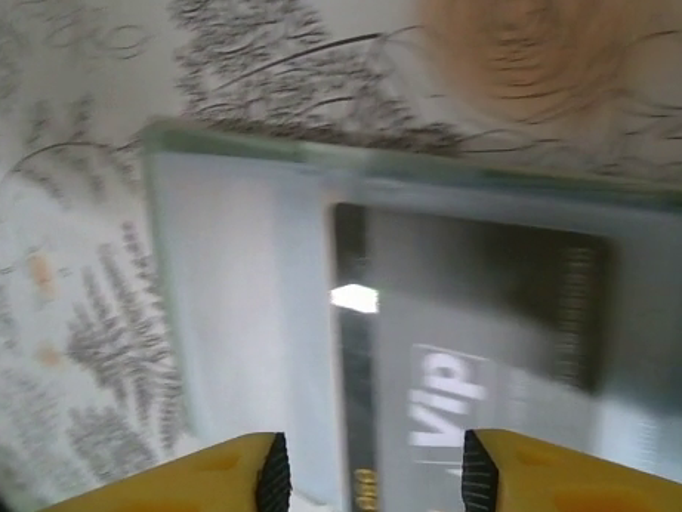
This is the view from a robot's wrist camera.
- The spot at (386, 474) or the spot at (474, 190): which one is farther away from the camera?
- the spot at (386, 474)
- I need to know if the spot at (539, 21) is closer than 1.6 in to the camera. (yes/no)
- no
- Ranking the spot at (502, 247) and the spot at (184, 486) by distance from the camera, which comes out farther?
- the spot at (502, 247)
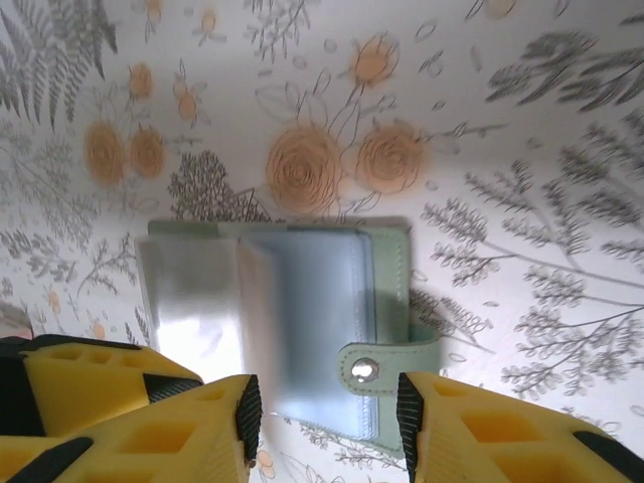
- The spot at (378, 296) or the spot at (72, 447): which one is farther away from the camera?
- the spot at (378, 296)
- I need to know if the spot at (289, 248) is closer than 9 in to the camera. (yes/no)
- yes
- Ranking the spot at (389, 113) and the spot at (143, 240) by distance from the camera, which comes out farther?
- the spot at (143, 240)
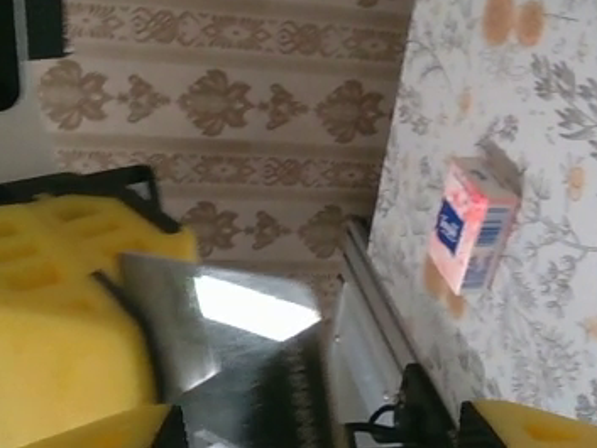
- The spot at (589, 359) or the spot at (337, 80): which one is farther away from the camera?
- the spot at (337, 80)
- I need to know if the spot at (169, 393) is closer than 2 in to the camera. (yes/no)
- no
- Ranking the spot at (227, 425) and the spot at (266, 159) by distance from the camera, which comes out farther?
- the spot at (266, 159)
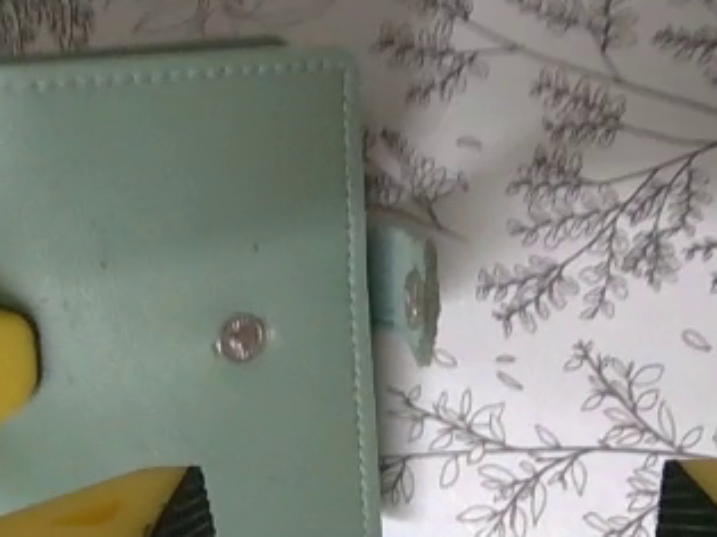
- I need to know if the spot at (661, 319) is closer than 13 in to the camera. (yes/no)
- yes
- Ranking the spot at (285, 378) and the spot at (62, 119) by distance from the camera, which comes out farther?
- the spot at (285, 378)
